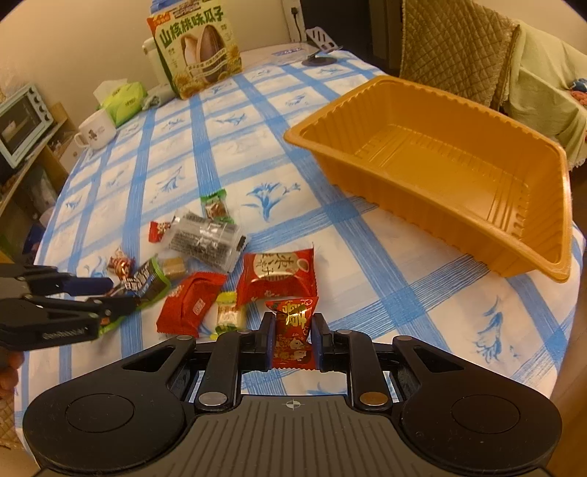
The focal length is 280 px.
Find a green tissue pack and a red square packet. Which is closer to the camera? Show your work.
Green tissue pack: pixel (125, 99), depth ≈ 56.0 cm
Red square packet: pixel (191, 301), depth ≈ 21.1 cm
Comparison: 21.1 < 56.0
Closer to the camera: red square packet
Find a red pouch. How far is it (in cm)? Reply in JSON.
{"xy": [277, 272], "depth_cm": 20.5}
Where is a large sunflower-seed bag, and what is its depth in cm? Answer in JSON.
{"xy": [198, 55], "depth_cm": 49.6}
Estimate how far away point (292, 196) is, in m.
0.29
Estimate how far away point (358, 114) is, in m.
0.29
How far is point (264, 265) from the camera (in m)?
0.21
